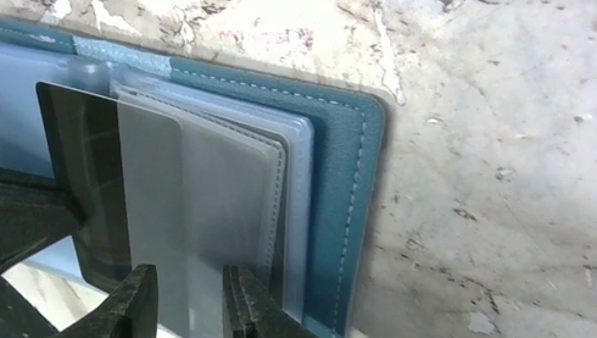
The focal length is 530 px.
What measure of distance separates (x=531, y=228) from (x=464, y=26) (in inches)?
1.65

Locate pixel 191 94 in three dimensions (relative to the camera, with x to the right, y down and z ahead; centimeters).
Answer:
(-2.8, -1.9, 13.8)

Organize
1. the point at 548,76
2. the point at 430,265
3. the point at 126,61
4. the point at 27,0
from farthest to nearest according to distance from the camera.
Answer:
the point at 27,0, the point at 126,61, the point at 430,265, the point at 548,76

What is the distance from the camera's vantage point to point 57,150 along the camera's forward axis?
0.540 feet

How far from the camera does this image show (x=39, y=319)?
0.266 meters

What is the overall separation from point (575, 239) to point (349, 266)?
49 mm

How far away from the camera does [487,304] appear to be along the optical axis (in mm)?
123

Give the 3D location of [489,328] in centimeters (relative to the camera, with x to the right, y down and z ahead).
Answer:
(4.3, 3.6, 12.5)

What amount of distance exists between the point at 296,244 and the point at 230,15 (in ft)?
0.194

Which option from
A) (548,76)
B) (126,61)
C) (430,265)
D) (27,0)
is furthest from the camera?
(27,0)

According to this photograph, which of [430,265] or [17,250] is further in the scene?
[17,250]

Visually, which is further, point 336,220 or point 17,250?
point 17,250

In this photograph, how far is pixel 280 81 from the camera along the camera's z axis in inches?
5.04

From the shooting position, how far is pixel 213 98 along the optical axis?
0.441 ft

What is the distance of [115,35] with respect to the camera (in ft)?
0.512

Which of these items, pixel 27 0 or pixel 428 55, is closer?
pixel 428 55

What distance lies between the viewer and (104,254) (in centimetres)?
17.8

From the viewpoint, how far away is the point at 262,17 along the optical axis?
0.128m

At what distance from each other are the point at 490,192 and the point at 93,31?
0.122 m

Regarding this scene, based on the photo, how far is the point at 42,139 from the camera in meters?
0.168

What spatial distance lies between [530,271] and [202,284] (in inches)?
3.55

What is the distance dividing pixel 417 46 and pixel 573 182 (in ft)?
0.127

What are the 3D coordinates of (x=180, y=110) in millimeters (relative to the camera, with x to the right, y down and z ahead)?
(-31, -15, 137)
